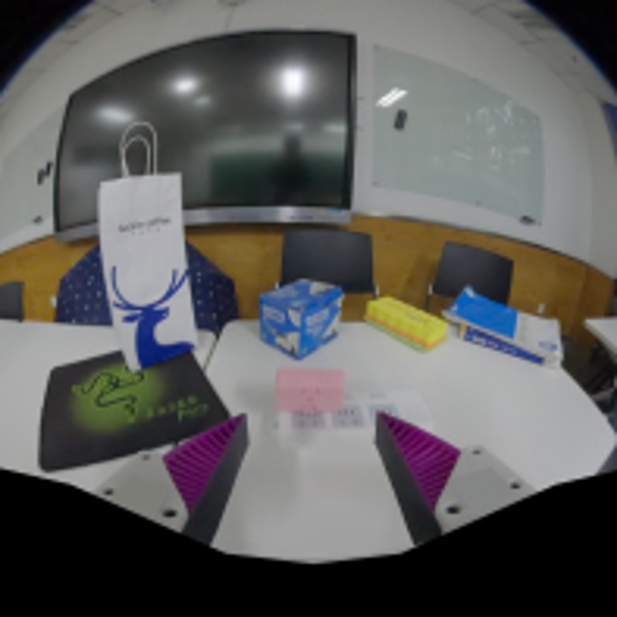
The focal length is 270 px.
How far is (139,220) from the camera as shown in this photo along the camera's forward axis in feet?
1.024

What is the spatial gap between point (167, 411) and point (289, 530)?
21.2cm

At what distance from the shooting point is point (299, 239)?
4.036ft

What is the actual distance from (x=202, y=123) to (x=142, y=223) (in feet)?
3.723

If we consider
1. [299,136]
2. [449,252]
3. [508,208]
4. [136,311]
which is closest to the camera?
[136,311]

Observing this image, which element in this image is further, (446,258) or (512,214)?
(512,214)

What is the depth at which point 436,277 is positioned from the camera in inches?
51.94

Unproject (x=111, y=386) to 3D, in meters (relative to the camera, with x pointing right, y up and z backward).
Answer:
(-0.299, -0.116, -0.319)

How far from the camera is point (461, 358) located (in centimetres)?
44.4

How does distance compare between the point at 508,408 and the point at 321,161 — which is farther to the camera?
the point at 321,161

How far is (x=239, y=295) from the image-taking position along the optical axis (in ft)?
5.220

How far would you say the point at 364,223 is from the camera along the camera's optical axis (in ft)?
4.755

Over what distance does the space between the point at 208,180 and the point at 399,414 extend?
1333 mm

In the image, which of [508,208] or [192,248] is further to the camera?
[508,208]

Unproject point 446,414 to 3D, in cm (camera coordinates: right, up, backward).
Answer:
(18.5, -14.3, -31.6)

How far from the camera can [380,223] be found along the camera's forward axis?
145.5cm

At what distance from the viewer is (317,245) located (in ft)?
4.064

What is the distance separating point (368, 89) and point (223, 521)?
1.735 metres

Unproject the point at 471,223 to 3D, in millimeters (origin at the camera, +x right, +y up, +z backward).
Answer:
(1053, 557, -1491)

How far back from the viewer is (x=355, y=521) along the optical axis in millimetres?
189

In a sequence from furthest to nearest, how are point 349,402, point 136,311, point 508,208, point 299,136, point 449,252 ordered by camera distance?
point 508,208
point 449,252
point 299,136
point 136,311
point 349,402

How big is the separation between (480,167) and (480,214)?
324 millimetres

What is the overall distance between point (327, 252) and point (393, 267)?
526 mm
